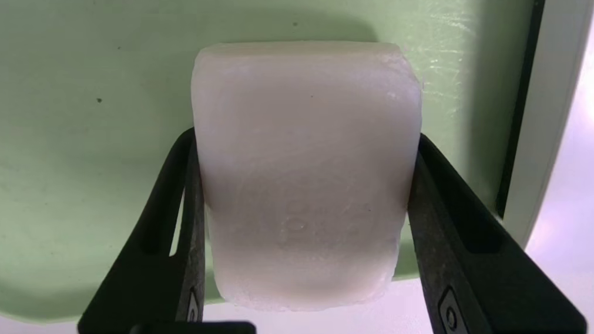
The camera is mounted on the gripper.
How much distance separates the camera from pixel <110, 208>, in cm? Around 14.1 centimetres.
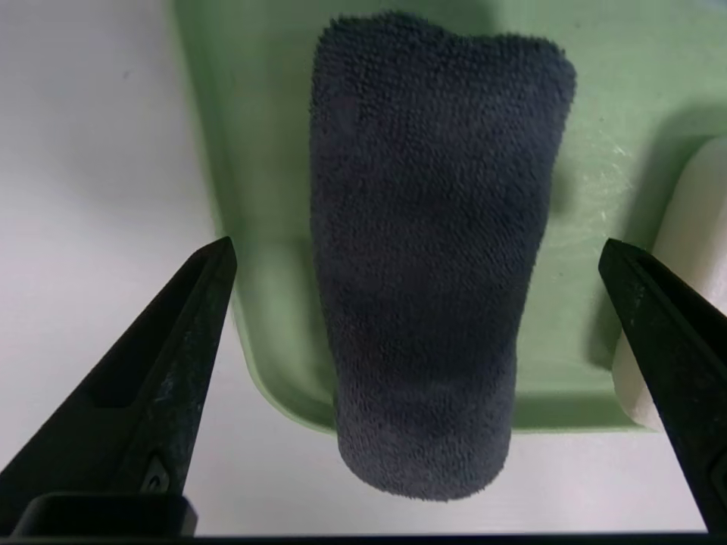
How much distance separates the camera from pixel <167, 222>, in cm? Around 14.7 centimetres.
